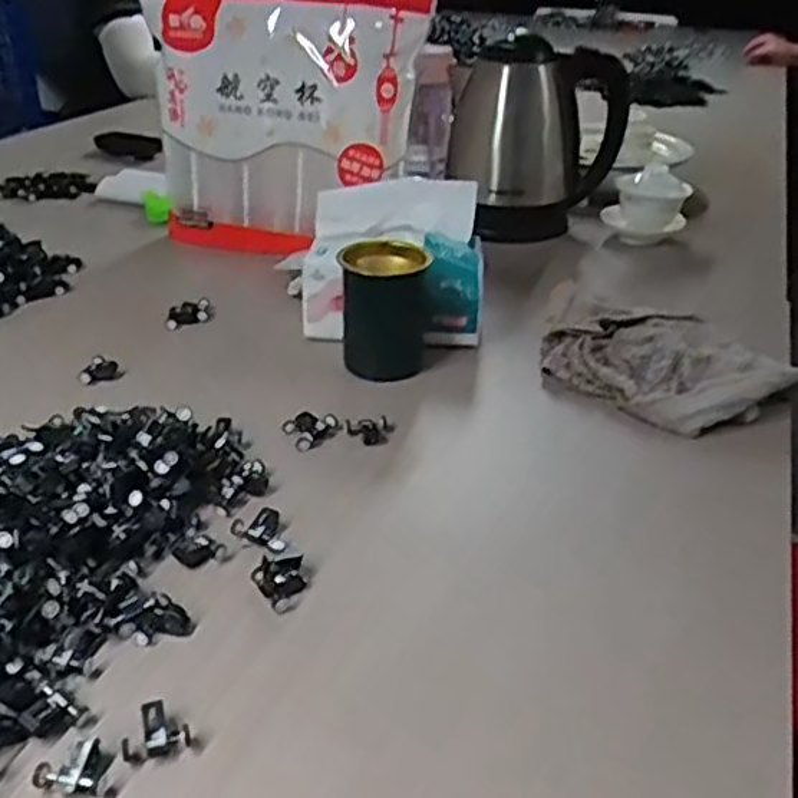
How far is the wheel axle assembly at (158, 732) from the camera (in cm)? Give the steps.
Opposite edges: (121, 751), (189, 725)
True size ≈ 3.5 cm
Size in the image = √((189 − 121)² + (751 − 725)²) = 73 px
Focal length ≈ 850 px
Distance = focal length × true size / size in the image = 850 × 3.5 / 73 = 40.8 cm
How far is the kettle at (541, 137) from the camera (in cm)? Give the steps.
Opposite edges: (529, 32), (529, 243)
True size ≈ 26.0 cm
Size in the image = 243 − 32 = 211 px
Distance = focal length × true size / size in the image = 850 × 26.0 / 211 = 104.7 cm
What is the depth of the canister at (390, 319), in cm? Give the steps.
Opposite edges: (384, 239), (384, 382)
True size ≈ 12.3 cm
Size in the image = 382 − 239 = 143 px
Distance = focal length × true size / size in the image = 850 × 12.3 / 143 = 73.1 cm
